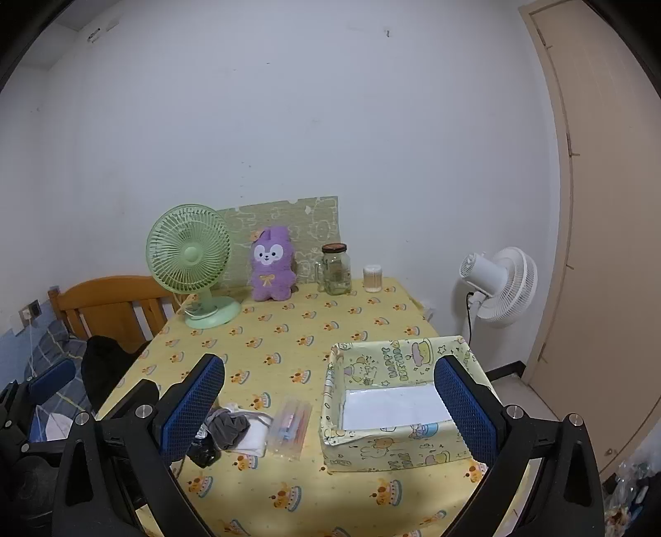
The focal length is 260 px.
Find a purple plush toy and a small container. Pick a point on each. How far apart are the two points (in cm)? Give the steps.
Purple plush toy: pixel (272, 280), depth ≈ 72.0 cm
Small container: pixel (334, 271), depth ≈ 72.8 cm
Gap across the image ≈ 18.0 cm
Depth gap = 72.8 − 72.0 = 0.8 cm
Total distance = √(gap across the image² + depth gap²) = √(18.0² + 0.8²) = 18.0 cm
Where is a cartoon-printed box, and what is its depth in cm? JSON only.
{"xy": [361, 366], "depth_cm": 35.7}
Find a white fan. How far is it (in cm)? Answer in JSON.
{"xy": [503, 280], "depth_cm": 68.8}
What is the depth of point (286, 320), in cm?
63.1
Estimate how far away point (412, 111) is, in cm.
66.4
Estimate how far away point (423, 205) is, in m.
0.79
